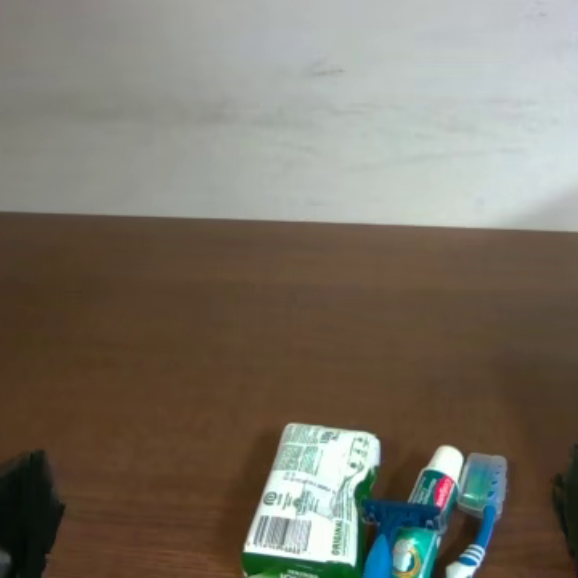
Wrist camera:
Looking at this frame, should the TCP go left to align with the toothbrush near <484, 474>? No.
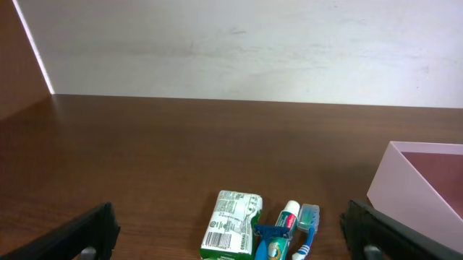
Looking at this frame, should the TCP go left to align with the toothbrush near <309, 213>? No.
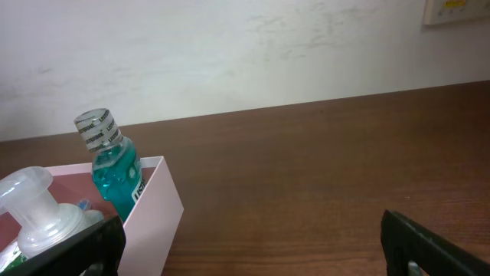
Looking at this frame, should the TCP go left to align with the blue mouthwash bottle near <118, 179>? Yes.
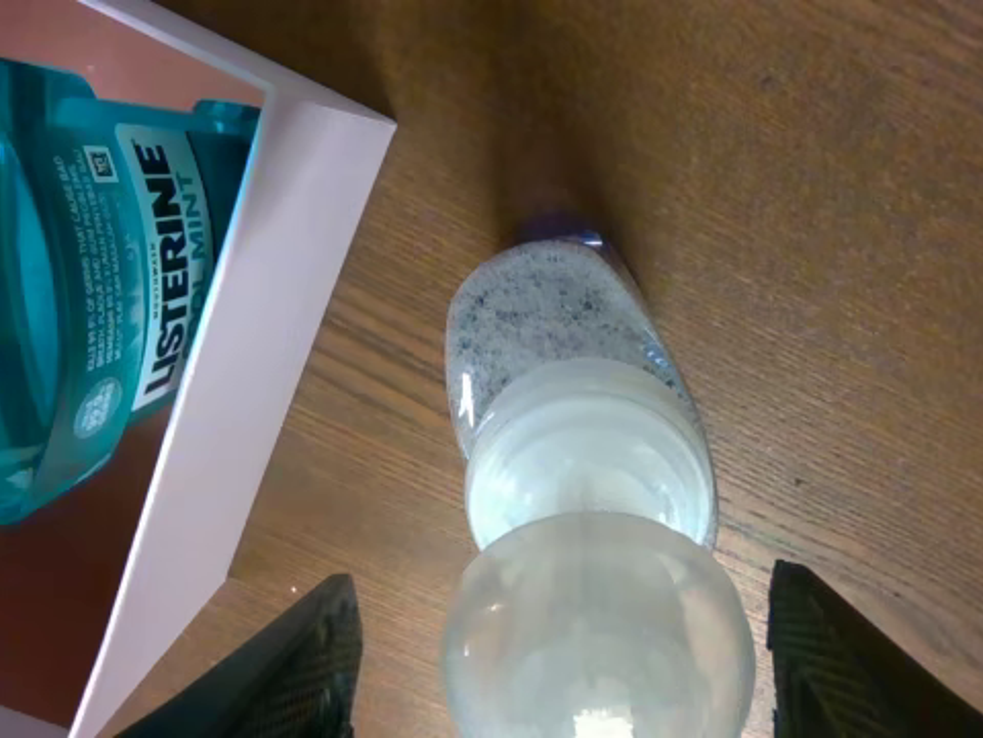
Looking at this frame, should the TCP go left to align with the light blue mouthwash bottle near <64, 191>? Yes.
